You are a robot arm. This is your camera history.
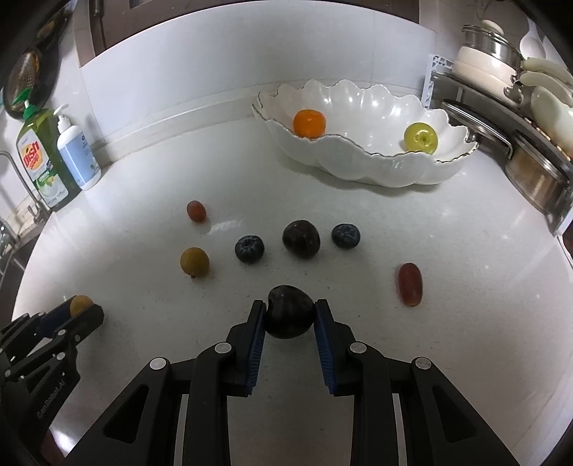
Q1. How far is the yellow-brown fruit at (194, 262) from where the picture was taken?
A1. 14.8cm

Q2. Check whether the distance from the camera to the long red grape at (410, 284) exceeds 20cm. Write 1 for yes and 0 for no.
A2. 0

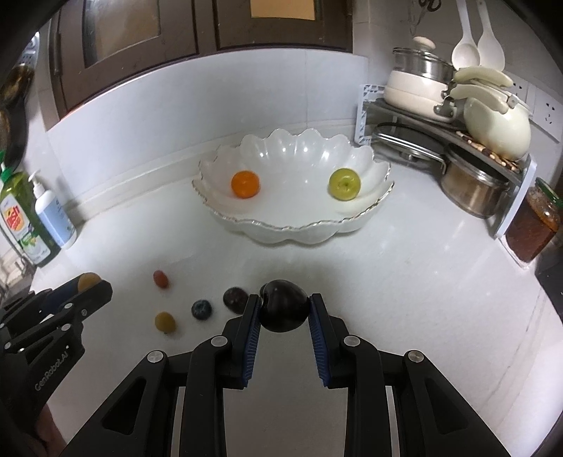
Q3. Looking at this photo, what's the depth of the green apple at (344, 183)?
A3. 29.2cm

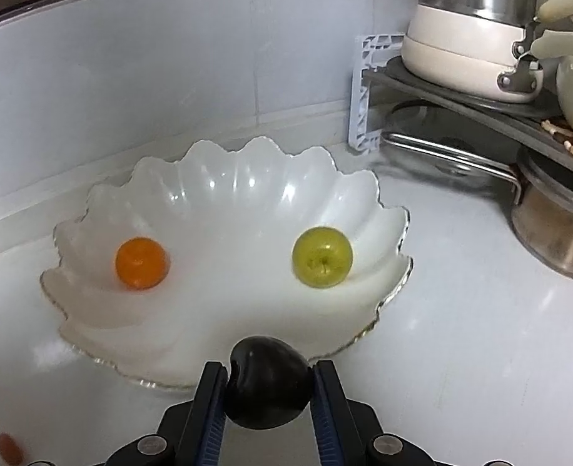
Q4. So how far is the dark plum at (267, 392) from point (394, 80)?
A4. 39.0cm

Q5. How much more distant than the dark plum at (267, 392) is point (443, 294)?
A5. 21.3cm

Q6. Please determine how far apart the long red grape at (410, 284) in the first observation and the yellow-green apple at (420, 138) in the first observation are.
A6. 19.8cm

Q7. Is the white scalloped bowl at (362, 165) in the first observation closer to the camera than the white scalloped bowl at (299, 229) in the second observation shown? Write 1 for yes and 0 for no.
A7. 1

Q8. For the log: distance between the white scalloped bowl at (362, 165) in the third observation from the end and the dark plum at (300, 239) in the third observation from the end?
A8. 7.8cm

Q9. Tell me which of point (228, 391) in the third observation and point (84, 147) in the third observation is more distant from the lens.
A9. point (84, 147) in the third observation

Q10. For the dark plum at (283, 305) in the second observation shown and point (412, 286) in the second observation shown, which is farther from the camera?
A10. point (412, 286) in the second observation shown

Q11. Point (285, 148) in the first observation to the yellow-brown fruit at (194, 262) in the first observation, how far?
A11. 13.7cm

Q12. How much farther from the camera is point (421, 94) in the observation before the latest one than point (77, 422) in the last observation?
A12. 6.0cm

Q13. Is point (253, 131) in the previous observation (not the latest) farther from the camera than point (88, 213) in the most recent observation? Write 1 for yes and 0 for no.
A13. 1

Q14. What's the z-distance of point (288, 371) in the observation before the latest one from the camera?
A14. 16.7cm

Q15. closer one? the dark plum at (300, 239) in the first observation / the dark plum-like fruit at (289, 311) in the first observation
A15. the dark plum-like fruit

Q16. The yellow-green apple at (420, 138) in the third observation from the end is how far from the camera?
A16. 21.6cm

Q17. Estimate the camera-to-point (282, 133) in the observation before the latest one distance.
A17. 38.0cm

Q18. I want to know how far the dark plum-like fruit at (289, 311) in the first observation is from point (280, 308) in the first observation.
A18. 0.5cm

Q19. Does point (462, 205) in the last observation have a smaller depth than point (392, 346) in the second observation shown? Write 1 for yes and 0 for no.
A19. 0

